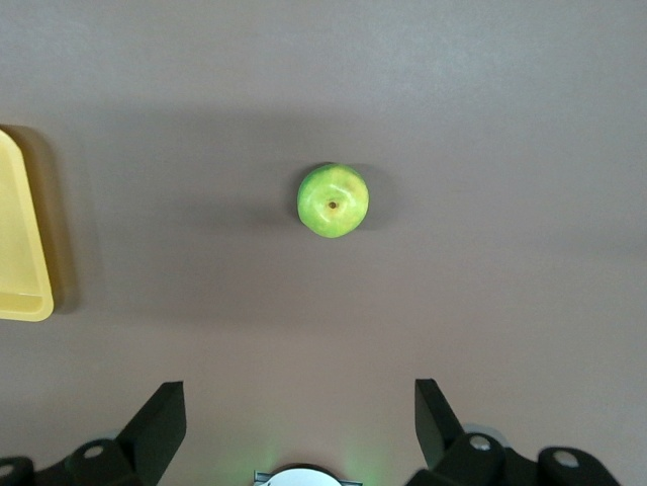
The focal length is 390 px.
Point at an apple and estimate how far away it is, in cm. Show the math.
Position in the image: (334, 192)
Opposite edges: (307, 226), (359, 174)
Size in the image = sqrt((359 - 307)^2 + (226 - 174)^2) = 74 px
Physical size: about 8.0 cm
Distance from the camera = focal length * physical size / size in the image = 390 * 8.0 / 74 = 42.2 cm
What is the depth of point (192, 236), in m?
0.51
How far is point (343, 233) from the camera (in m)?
0.43
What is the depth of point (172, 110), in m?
0.45
